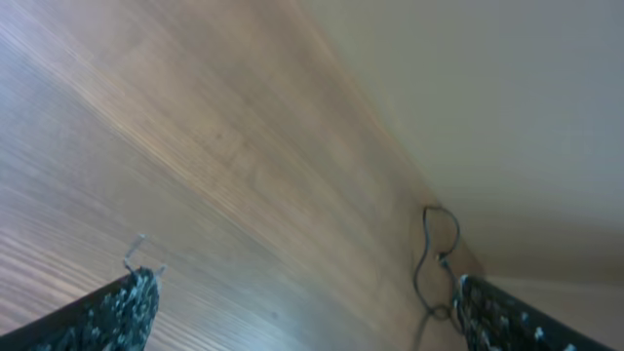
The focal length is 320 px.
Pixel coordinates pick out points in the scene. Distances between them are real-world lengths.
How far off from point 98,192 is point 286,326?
278 millimetres

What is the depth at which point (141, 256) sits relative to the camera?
0.308 metres

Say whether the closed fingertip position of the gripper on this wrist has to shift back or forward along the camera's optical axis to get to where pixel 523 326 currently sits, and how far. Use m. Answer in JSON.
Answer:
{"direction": "back", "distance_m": 0.027}

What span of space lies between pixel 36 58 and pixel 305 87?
32.6 centimetres

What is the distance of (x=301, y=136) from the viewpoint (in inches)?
18.97

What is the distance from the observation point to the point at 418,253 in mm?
693

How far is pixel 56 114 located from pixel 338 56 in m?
0.436

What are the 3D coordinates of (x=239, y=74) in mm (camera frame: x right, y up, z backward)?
(-96, 134, -415)

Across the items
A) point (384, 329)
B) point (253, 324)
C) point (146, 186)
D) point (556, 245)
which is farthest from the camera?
point (556, 245)

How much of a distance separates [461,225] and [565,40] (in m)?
0.544

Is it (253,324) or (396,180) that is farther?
(396,180)

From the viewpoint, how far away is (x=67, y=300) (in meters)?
0.264

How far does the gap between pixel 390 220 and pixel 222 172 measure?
0.374m

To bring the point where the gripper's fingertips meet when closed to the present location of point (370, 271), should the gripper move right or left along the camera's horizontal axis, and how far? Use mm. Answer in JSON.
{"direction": "right", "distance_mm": 105}

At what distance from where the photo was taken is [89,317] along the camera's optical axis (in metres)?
0.067

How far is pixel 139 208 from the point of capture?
12.28 inches

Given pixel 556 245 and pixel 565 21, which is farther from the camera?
pixel 556 245

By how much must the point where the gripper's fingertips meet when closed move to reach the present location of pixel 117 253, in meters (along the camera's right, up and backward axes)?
(-0.181, -0.039, -0.198)

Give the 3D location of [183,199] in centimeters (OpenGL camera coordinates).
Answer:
(-14.0, -2.5, -34.4)

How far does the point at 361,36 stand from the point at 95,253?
0.520 metres

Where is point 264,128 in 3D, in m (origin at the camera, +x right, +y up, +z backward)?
(-0.065, 0.066, -0.433)

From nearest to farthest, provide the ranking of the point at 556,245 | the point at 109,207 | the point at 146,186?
the point at 109,207 → the point at 146,186 → the point at 556,245

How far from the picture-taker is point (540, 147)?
1.997 ft

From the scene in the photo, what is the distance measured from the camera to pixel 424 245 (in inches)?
28.17

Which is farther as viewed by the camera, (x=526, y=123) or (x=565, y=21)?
(x=526, y=123)

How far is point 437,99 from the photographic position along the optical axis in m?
0.617

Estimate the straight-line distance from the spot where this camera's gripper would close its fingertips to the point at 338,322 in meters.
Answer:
0.444
